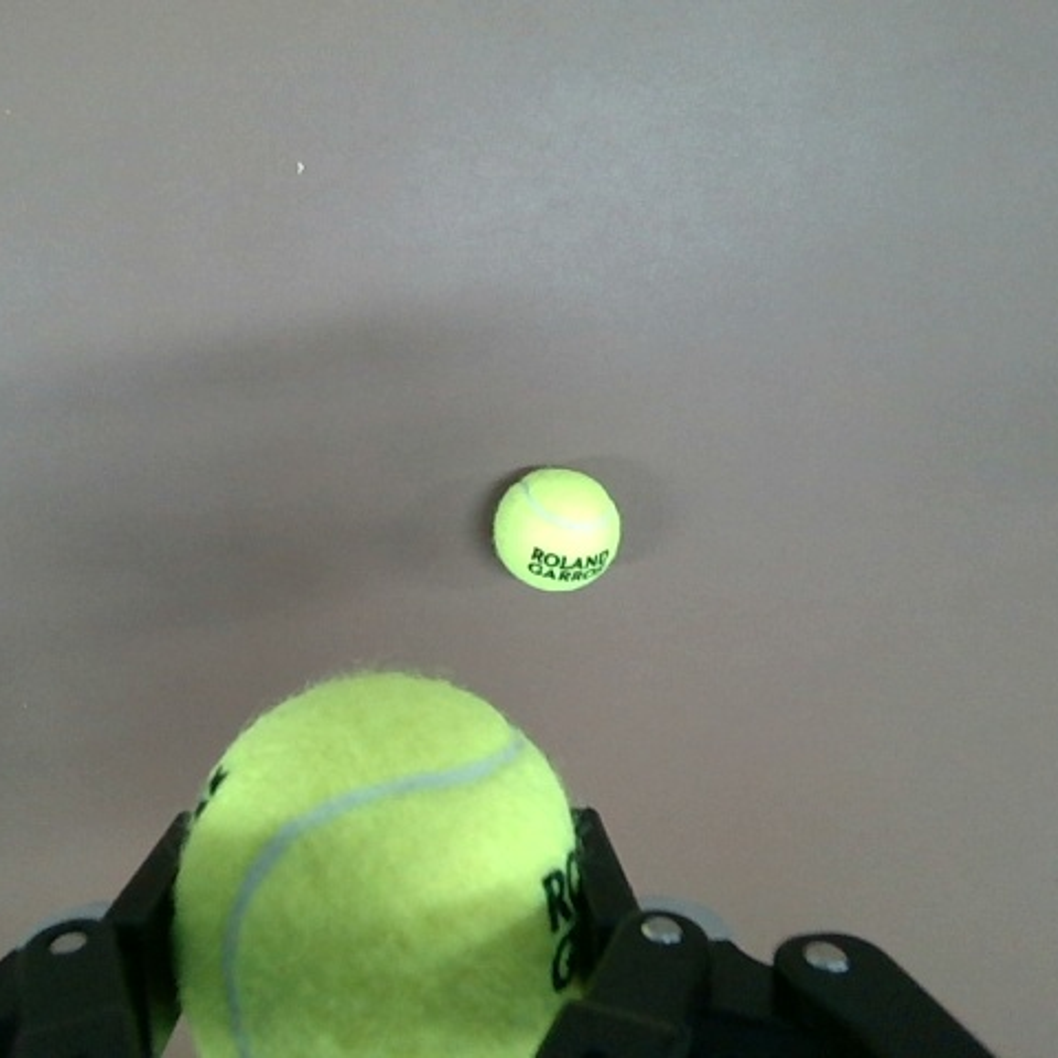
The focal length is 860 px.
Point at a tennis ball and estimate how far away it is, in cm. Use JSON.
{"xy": [378, 887], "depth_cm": 11.7}
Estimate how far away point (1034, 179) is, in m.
0.439
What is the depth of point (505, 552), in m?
0.457
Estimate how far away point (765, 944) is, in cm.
58.9
